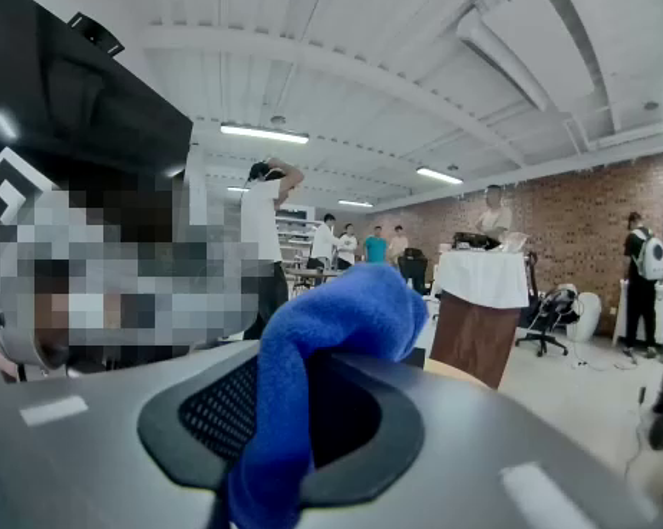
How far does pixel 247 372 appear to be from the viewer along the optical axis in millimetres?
80

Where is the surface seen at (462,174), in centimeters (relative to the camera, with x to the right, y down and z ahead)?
(317.4, -201.7, 463.1)

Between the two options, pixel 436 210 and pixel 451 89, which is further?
pixel 436 210

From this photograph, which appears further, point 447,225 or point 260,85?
point 447,225

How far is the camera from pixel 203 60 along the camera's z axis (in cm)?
140.0

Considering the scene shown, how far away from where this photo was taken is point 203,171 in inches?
144.56

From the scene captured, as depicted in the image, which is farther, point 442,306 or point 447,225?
point 447,225

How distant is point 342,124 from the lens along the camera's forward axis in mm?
2917

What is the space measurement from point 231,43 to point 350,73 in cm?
116.1

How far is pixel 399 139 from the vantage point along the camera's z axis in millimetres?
3335

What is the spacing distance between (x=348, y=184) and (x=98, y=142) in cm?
528.7

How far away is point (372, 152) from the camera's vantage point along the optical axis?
3.86 meters

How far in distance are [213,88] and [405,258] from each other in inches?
149.01

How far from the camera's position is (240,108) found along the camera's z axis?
7.697ft

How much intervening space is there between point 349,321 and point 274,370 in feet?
0.11

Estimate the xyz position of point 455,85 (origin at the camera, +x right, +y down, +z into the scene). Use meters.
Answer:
(1.538, -1.966, 1.905)

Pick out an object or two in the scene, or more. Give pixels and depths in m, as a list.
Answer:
- cloth [283,396]: 0.080 m

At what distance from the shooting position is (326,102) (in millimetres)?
2385
